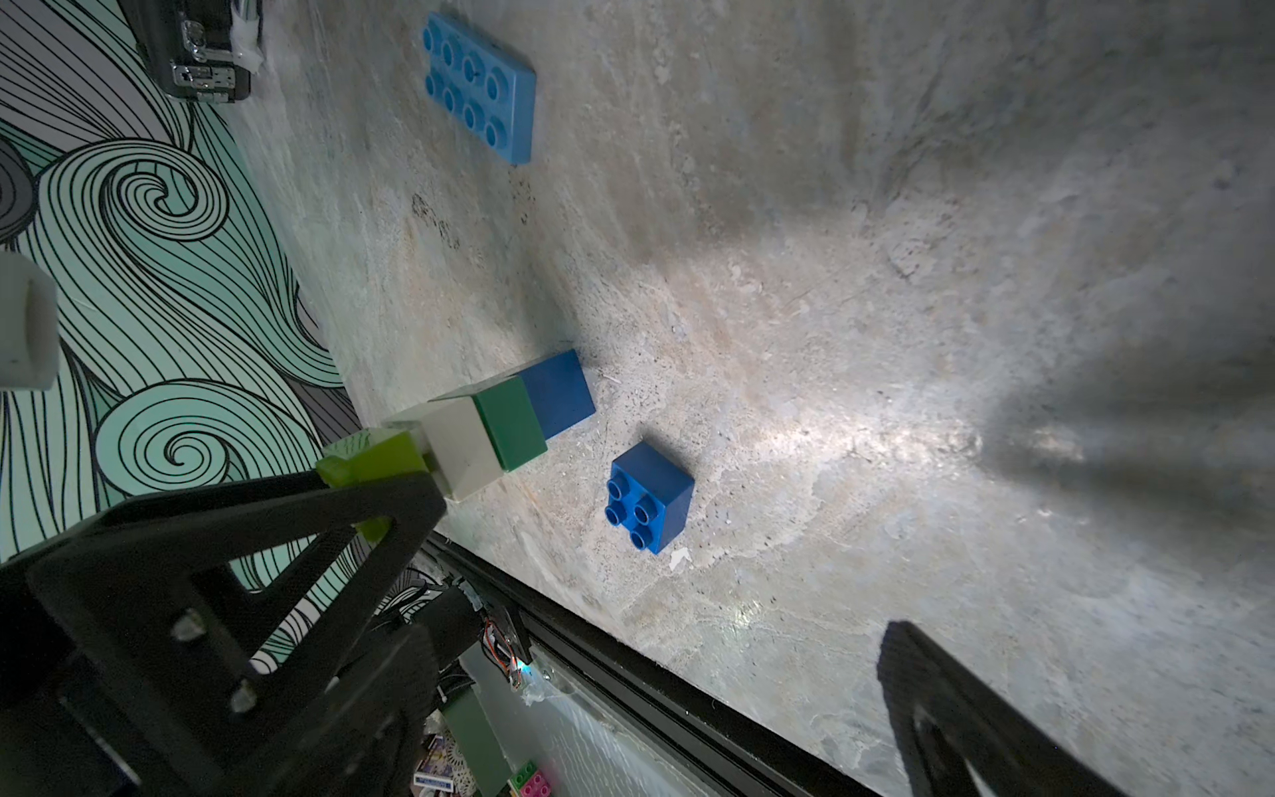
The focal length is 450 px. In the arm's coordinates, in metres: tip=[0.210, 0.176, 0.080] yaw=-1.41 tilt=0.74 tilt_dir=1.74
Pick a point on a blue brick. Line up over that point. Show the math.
Blue brick: pixel (648, 488)
Where the gripper would land: (815, 473)
Error right in the picture ≈ -0.058 m
Error up in the picture ≈ -0.028 m
Picture right, in the arm's axes = (cos(yaw), sin(yaw)) = (cos(-1.41), sin(-1.41)) = (0.160, -0.987)
Picture up, in the arm's axes = (-sin(yaw), cos(yaw)) = (0.987, 0.160)
Move = error right · picture right + error up · picture up = -0.058 · (0.160, -0.987) + (-0.028) · (0.987, 0.160) = (-0.037, 0.053) m
New position = tip + move = (0.210, 0.176) + (-0.037, 0.053) = (0.173, 0.229) m
Distance to move = √((-0.037)² + 0.053²) = 0.065 m
Already lined up (within 0.02 m)? 0.065 ≥ 0.02, so no
